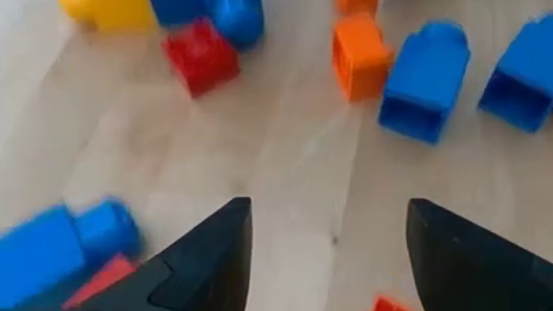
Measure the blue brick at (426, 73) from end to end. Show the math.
Real size ≈ 6.1 cm
Edges: (406, 135), (444, 22)
Size in the image = √((444 - 406)² + (135 - 22)²) = 119 px
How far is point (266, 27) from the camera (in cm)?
27.7
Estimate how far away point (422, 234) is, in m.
0.09
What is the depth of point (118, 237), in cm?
18.9
